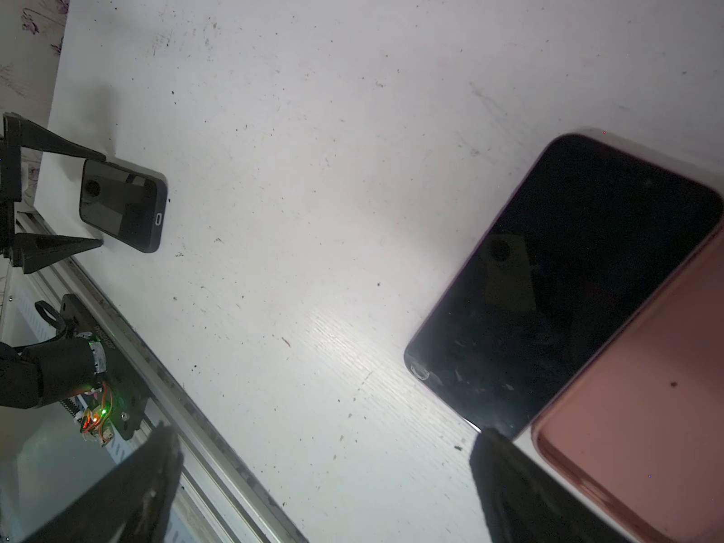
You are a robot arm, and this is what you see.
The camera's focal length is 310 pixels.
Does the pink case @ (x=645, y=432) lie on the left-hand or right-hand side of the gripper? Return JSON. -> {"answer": "right"}
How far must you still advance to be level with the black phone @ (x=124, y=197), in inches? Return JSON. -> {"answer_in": 10.5}
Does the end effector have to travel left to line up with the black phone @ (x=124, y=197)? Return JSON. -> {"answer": true}
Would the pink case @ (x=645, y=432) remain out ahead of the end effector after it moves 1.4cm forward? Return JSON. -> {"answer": true}
